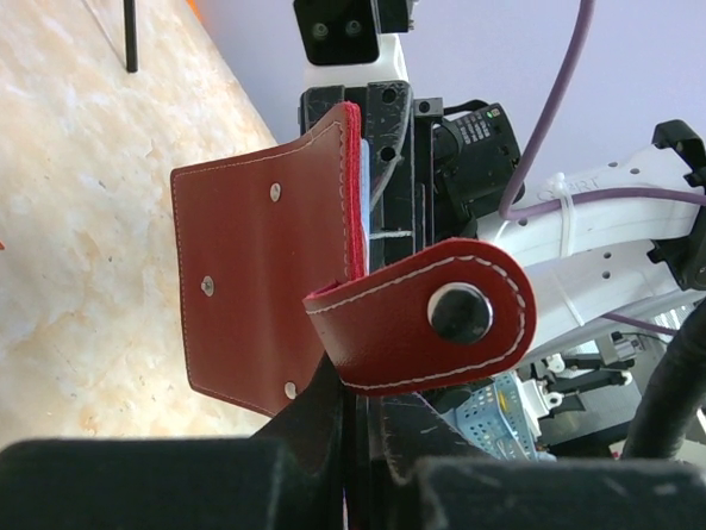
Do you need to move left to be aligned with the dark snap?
no
